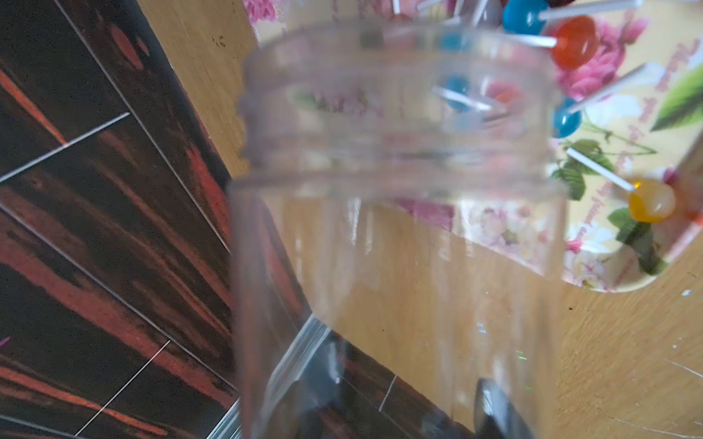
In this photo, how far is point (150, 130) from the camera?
0.306 m

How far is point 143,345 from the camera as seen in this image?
0.363 meters

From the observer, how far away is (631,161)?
0.106 m

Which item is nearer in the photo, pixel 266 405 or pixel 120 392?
pixel 266 405

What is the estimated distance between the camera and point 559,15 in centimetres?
9.3

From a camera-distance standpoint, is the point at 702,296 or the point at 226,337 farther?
the point at 226,337

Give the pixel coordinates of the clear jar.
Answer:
(394, 228)

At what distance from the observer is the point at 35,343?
0.288 m

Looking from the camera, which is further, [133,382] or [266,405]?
[133,382]

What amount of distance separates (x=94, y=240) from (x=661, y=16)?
38.5cm

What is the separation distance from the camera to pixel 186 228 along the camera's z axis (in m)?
0.362

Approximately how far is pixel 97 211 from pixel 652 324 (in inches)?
15.98

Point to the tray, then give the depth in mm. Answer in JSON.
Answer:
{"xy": [600, 272], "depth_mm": 139}

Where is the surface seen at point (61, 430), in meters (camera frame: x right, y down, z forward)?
(-0.268, 0.184, 0.323)

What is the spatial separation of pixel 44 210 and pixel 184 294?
0.152 metres

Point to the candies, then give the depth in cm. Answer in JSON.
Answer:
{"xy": [571, 41], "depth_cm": 9.4}

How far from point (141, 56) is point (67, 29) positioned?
0.147 feet

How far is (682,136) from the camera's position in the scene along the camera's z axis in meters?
0.092

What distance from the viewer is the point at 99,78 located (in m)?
0.269

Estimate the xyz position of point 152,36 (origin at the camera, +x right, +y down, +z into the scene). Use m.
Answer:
(-0.158, -0.139, 0.272)
